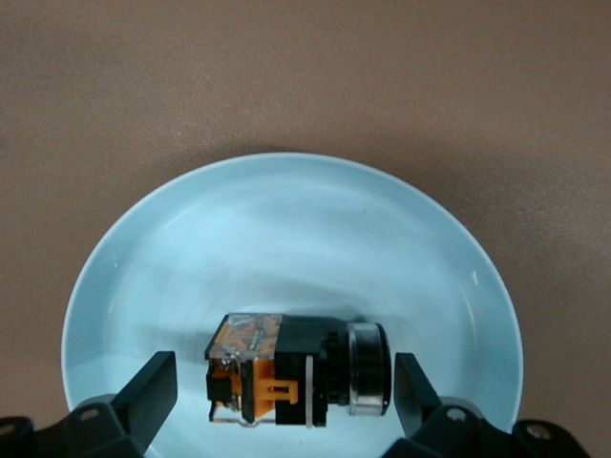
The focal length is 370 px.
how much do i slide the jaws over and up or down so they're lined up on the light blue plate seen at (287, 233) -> 0.2 cm to the right, 6.3 cm up.
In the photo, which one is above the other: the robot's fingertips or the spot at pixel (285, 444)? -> The robot's fingertips.
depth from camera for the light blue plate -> 15.1 cm.
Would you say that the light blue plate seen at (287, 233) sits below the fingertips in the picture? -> No.
